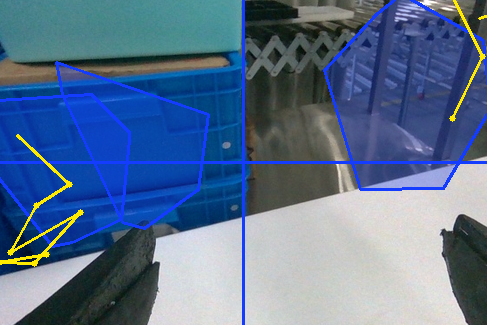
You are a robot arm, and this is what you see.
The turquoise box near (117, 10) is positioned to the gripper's left.
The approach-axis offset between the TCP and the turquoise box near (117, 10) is 359 mm.
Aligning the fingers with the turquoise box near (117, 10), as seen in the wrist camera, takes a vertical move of 5 mm up.
